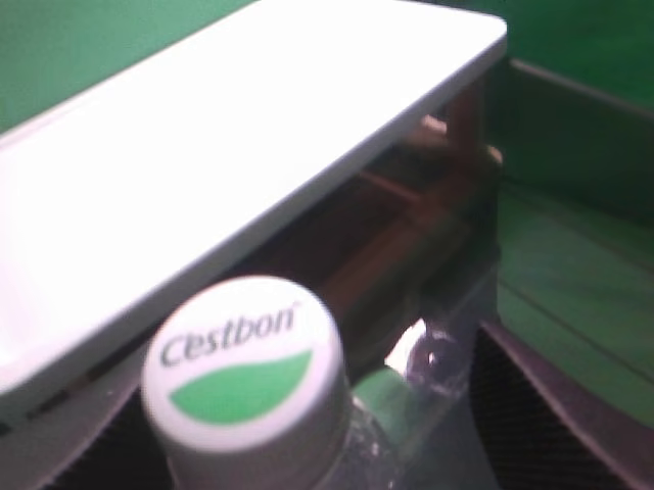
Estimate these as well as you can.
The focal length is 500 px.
**Question:** Looking at this photo, what's the depth of the white top panel near x=226, y=153?
[1] 0.290 metres
[2] 0.613 metres
[3] 1.294 metres
**Answer:** [1] 0.290 metres

**Question:** Tell me how far into the scene point x=176, y=33 sits, measured from the camera.
[1] 0.429 metres
[2] 0.207 metres
[3] 0.298 metres
[4] 0.617 metres
**Answer:** [1] 0.429 metres

**Question:** More than 0.7 metres between the camera and the open drawer near x=409, y=246?
[1] Yes
[2] No
**Answer:** [2] No

